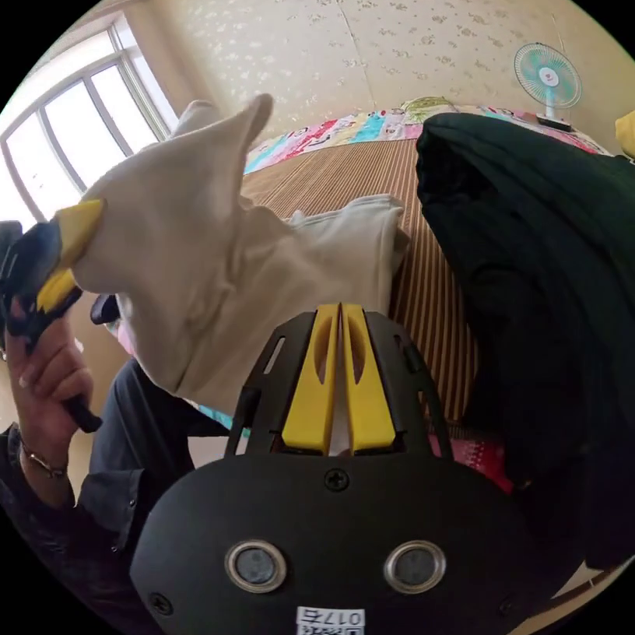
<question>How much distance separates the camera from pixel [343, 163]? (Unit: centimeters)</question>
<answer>61.6</answer>
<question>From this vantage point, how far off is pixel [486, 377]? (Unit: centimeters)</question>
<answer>15.2</answer>
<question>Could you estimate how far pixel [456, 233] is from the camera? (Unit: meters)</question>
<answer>0.170</answer>
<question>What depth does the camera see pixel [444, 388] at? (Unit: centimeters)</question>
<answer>18.4</answer>
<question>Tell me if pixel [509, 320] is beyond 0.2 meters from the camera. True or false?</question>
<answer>False.</answer>
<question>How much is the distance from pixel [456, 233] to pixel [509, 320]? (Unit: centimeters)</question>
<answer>10.5</answer>
